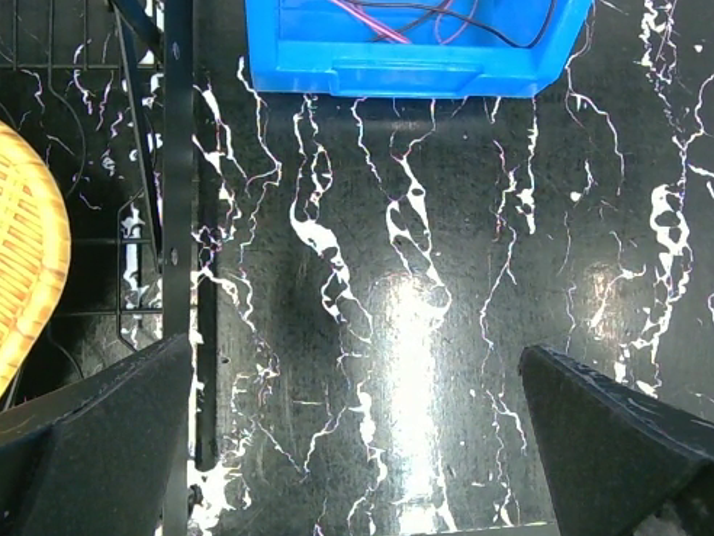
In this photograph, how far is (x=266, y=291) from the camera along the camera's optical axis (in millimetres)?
318

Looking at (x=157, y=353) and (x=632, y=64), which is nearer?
(x=157, y=353)

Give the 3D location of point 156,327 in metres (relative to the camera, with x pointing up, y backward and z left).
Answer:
(-0.032, -0.309, 0.109)

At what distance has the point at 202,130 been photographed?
0.317 metres

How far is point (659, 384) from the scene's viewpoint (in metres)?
0.342

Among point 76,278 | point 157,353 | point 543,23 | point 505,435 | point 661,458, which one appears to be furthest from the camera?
point 505,435

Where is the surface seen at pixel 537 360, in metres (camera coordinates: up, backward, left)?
(-0.023, -0.137, -0.044)

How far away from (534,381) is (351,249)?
7.68 inches

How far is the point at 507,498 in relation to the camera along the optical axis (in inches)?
12.98

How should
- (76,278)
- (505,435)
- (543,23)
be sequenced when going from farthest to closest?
(505,435) → (76,278) → (543,23)

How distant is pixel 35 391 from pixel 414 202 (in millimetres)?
230

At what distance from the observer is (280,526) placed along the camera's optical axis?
315mm

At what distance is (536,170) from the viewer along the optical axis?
33.7 centimetres

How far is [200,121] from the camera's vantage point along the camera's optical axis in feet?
1.038

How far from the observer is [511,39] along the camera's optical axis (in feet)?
1.009

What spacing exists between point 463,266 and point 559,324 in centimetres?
6.9

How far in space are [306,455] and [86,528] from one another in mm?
234

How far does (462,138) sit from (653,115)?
0.124m

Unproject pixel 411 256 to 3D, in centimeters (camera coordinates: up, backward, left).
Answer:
(0.7, -32.7, -3.2)

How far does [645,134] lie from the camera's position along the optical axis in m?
0.345

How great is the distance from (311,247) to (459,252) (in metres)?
0.086

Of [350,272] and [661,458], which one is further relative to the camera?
[350,272]
